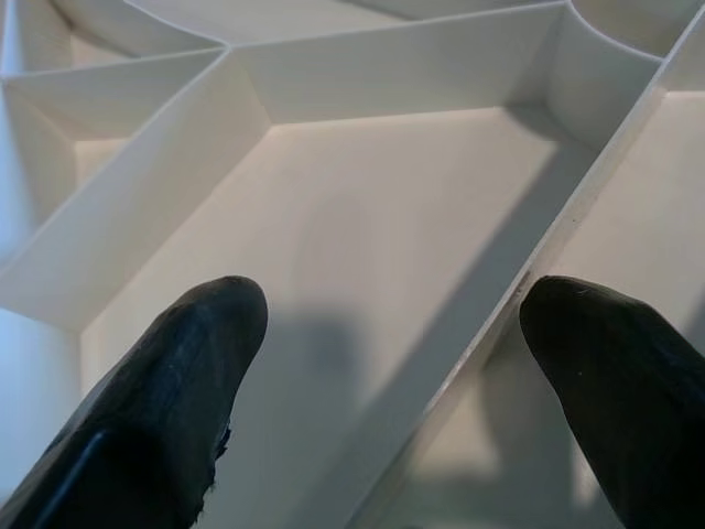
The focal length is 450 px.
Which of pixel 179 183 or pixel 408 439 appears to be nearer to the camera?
pixel 408 439

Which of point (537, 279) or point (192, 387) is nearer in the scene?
point (192, 387)

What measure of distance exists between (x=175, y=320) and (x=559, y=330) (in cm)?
7.3

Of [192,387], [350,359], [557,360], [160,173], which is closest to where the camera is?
[192,387]

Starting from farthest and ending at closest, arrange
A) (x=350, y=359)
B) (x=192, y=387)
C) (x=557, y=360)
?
(x=350, y=359) > (x=557, y=360) > (x=192, y=387)

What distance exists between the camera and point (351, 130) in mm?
165

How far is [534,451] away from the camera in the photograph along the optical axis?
0.321 ft

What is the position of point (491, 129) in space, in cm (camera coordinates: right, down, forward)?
(4.4, -4.4, 14.6)

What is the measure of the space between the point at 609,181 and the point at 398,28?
0.252 ft

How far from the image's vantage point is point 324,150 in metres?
0.167

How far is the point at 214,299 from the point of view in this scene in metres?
0.080

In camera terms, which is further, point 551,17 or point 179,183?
point 179,183

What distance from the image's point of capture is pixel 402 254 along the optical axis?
136 mm

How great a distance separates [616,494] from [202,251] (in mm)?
139

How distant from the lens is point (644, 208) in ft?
0.381

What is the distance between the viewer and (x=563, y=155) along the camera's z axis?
13.4cm

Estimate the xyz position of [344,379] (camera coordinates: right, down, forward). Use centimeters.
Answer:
(-0.4, 3.1, 11.8)

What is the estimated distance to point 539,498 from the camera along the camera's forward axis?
0.094 meters

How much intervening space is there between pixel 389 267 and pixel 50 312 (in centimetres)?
11.2

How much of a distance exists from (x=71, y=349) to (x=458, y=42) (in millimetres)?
158

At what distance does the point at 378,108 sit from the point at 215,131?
0.061 m

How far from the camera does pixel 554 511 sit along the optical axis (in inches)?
3.61

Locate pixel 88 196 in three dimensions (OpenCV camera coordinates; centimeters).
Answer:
(-8.8, -2.2, 14.4)
